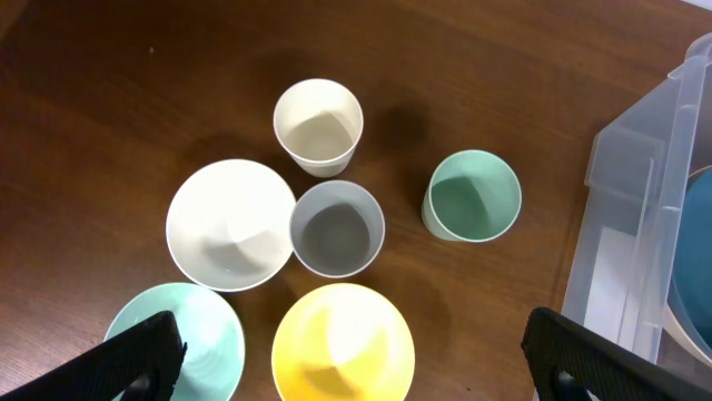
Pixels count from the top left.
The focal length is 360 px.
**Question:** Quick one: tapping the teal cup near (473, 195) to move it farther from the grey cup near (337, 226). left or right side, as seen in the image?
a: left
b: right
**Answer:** a

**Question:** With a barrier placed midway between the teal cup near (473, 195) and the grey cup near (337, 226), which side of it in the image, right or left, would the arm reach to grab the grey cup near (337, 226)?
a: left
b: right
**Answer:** a

